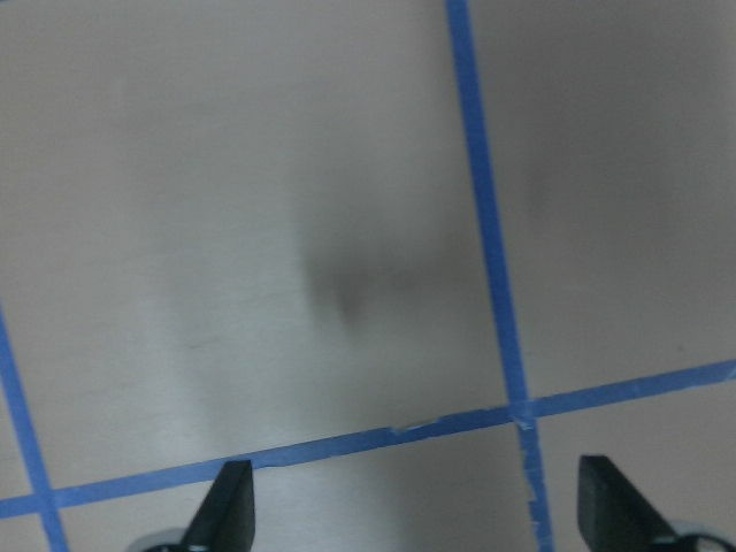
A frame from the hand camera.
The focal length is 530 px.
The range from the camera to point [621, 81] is 9.4 inches.
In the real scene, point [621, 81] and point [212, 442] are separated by 10.1 inches, point to point.
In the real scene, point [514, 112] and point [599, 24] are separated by 2.1 inches, point to point.
